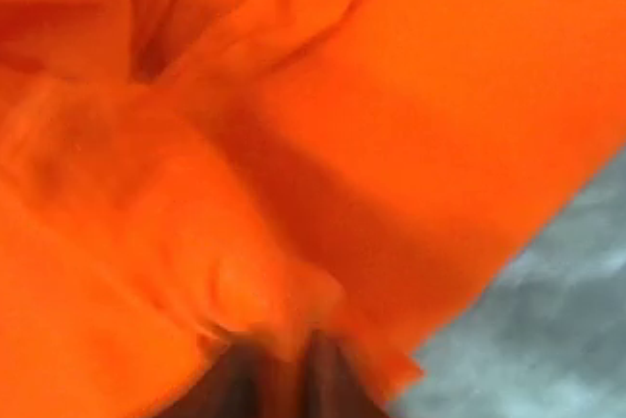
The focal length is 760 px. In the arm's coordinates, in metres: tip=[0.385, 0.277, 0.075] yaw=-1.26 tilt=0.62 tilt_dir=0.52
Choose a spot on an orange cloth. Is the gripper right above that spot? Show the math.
Orange cloth: at (68, 89)
Spot straight below the gripper: (312, 299)
Offset right in the image ≈ -0.061 m
Offset up in the image ≈ 0.048 m
Image right, in the arm's axes = (cos(yaw), sin(yaw)) = (cos(-1.26), sin(-1.26)) = (0.306, -0.952)
Image up, in the arm's axes = (-sin(yaw), cos(yaw)) = (0.952, 0.306)
Move = offset right × image right + offset up × image up = -0.061 × (0.306, -0.952) + 0.048 × (0.952, 0.306) = (0.027, 0.073) m
Target = tip + move = (0.385, 0.277) + (0.027, 0.073) = (0.412, 0.350) m
Distance to move = √(0.027² + 0.073²) = 0.078 m
Lined up (within 0.02 m)? 0.078 ≥ 0.02, so no
